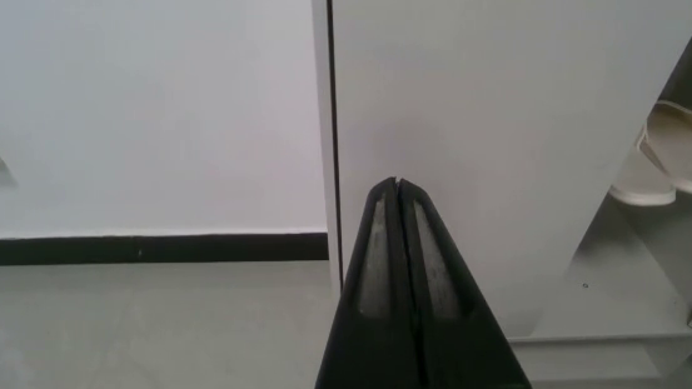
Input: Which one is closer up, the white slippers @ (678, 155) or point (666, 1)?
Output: point (666, 1)
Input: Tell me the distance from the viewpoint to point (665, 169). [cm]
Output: 47 cm
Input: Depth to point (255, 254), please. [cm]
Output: 89 cm
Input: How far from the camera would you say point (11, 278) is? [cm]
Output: 91 cm
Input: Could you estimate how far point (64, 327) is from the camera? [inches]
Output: 32 in
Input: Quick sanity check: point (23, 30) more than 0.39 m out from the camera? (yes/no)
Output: yes
